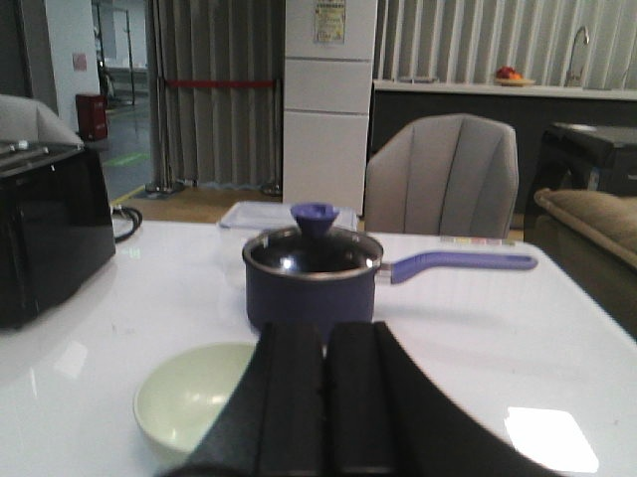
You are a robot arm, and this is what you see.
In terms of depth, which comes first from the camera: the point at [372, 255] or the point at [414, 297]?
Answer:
The point at [372, 255].
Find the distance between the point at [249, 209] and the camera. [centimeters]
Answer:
78.8 centimetres.
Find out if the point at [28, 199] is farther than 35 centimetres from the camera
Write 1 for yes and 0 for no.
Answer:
1
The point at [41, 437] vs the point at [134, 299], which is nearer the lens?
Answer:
The point at [41, 437].
